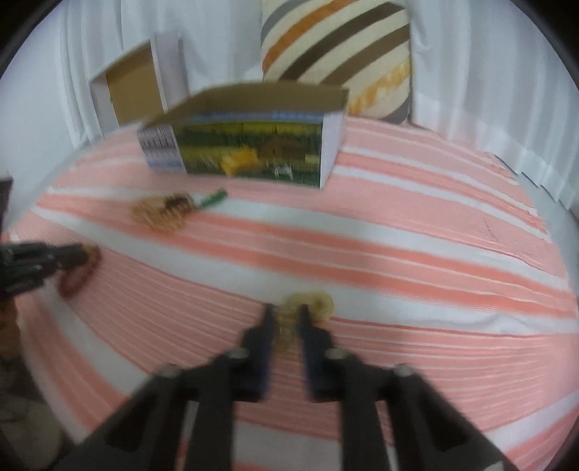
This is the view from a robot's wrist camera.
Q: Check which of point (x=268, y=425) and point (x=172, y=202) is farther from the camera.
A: point (x=172, y=202)
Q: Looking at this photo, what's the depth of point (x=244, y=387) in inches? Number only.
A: 2.6
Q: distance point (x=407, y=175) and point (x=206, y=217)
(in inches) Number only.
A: 10.6
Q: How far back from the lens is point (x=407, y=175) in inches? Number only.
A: 10.5
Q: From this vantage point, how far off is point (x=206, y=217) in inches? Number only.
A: 8.6
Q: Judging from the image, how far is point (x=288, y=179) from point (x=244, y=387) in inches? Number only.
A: 8.5
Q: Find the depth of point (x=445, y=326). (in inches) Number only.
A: 5.2
